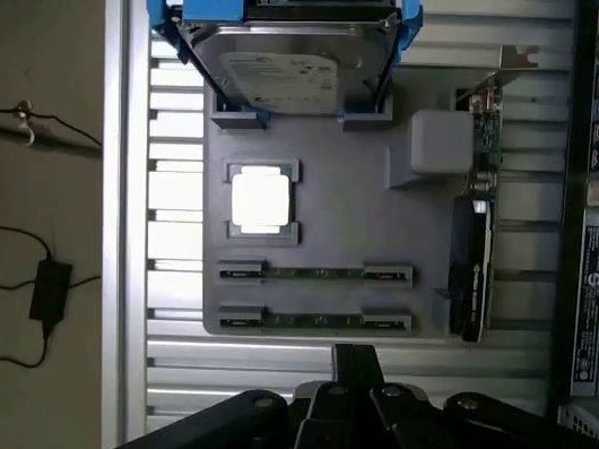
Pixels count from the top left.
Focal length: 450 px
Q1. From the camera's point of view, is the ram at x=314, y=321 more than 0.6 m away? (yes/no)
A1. no

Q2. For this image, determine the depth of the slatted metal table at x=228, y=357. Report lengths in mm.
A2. approximately 359 mm

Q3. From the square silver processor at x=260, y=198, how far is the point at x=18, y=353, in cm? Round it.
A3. approximately 125 cm

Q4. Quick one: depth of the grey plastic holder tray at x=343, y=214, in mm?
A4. approximately 341 mm

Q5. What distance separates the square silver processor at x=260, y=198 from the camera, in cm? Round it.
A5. approximately 33 cm

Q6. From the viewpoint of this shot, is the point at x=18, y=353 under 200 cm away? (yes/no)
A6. yes

